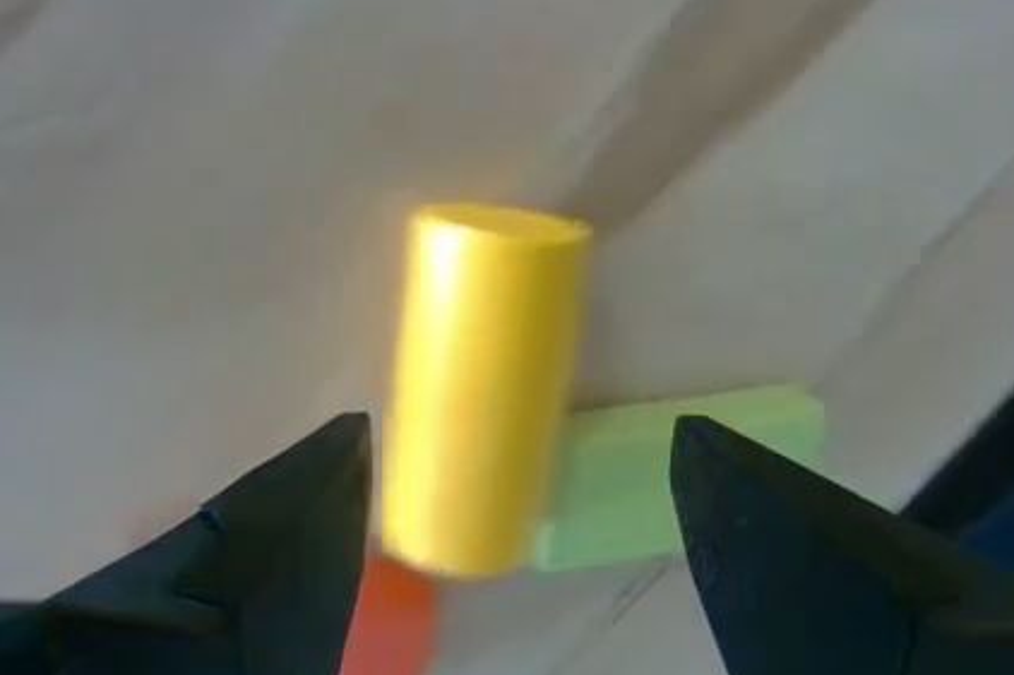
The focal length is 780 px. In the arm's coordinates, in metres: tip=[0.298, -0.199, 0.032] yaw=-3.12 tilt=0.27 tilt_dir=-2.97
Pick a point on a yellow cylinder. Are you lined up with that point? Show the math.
Yellow cylinder: at (481, 390)
Where the gripper would land: (494, 398)
Error right in the picture ≈ -0.002 m
Error up in the picture ≈ 0.001 m
Picture right, in the arm's axes = (cos(yaw), sin(yaw)) = (cos(-3.12), sin(-3.12)) = (-1.000, -0.022)
Picture up, in the arm's axes = (-sin(yaw), cos(yaw)) = (0.022, -1.000)
Move = error right * picture right + error up * picture up = -0.002 * (-1.000, -0.022) + 0.001 * (0.022, -1.000) = (0.002, -0.001) m
Target = tip + move = (0.298, -0.199) + (0.002, -0.001) = (0.300, -0.200) m
Length of the move = sqrt(0.002^2 + (-0.001)^2) = 0.002 m
Lined up (within 0.02 m)? 0.002 < 0.02, so yes
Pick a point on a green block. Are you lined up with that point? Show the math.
Green block: at (621, 491)
Where the gripper would land: (494, 398)
Error right in the picture ≈ 0.031 m
Error up in the picture ≈ -0.031 m
Picture right, in the arm's axes = (cos(yaw), sin(yaw)) = (cos(-3.12), sin(-3.12)) = (-1.000, -0.022)
Picture up, in the arm's axes = (-sin(yaw), cos(yaw)) = (0.022, -1.000)
Move = error right * picture right + error up * picture up = 0.031 * (-1.000, -0.022) + (-0.031) * (0.022, -1.000) = (-0.032, 0.030) m
Target = tip + move = (0.298, -0.199) + (-0.032, 0.030) = (0.266, -0.169) m
Length of the move = sqrt((-0.032)^2 + 0.030^2) = 0.044 m
Lined up (within 0.02 m)? 0.044 >= 0.02, so no
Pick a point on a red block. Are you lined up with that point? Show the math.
Red block: at (388, 637)
Where the gripper would land: (494, 398)
Error right in the picture ≈ -0.017 m
Error up in the picture ≈ -0.058 m
Picture right, in the arm's axes = (cos(yaw), sin(yaw)) = (cos(-3.12), sin(-3.12)) = (-1.000, -0.022)
Picture up, in the arm's axes = (-sin(yaw), cos(yaw)) = (0.022, -1.000)
Move = error right * picture right + error up * picture up = -0.017 * (-1.000, -0.022) + (-0.058) * (0.022, -1.000) = (0.016, 0.058) m
Target = tip + move = (0.298, -0.199) + (0.016, 0.058) = (0.314, -0.141) m
Length of the move = sqrt(0.016^2 + 0.058^2) = 0.060 m
Lined up (within 0.02 m)? 0.060 >= 0.02, so no
